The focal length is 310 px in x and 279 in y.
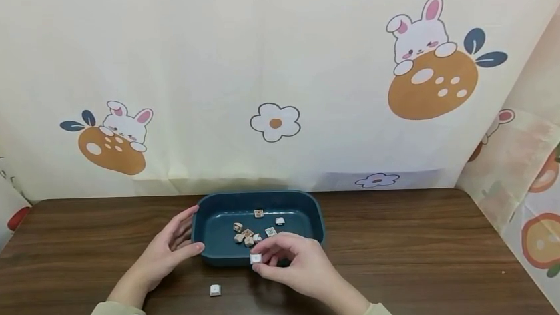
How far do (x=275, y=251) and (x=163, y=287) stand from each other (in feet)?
0.707

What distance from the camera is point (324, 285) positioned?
16.82 inches

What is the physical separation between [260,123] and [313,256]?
257 mm

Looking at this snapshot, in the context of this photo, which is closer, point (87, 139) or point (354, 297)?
point (354, 297)

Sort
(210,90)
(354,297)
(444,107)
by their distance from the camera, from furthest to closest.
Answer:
(444,107)
(210,90)
(354,297)

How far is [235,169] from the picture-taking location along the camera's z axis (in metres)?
0.628

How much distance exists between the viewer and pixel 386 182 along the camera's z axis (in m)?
0.688

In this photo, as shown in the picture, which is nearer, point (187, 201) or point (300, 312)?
point (300, 312)

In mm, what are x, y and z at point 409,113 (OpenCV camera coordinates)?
(219, -81, 552)

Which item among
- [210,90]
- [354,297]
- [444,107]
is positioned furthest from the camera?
[444,107]

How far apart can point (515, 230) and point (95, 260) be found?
793 millimetres

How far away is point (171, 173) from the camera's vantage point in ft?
2.054

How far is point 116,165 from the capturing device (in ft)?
1.969

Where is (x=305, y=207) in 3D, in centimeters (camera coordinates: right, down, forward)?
(5.3, 11.6, 63.8)

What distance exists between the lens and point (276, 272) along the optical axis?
0.444 metres

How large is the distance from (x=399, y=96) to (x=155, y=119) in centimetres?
41.1

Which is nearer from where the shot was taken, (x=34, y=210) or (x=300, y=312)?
(x=300, y=312)

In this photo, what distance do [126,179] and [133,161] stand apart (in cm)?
7.1

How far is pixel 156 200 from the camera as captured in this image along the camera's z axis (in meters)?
0.695

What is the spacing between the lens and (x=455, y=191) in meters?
0.748

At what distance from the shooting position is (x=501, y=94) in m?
0.555

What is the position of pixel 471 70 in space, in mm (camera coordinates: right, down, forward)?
(290, -146, 505)

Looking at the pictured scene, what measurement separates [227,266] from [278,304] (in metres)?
0.119
